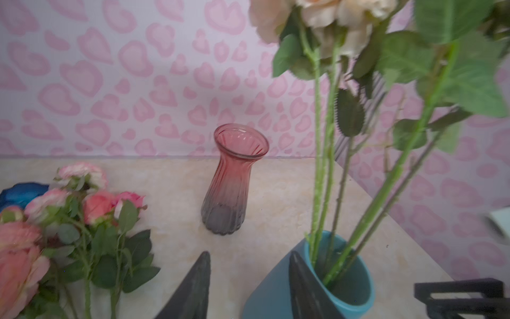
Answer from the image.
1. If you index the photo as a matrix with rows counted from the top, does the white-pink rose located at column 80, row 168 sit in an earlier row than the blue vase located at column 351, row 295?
yes
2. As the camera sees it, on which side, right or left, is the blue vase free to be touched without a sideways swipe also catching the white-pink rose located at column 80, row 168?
right
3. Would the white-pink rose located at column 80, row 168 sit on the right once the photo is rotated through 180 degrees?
yes
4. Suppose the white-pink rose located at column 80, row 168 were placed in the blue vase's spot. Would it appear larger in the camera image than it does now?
yes
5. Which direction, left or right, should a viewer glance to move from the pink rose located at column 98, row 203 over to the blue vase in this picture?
right
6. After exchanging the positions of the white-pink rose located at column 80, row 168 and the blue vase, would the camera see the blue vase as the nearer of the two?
no
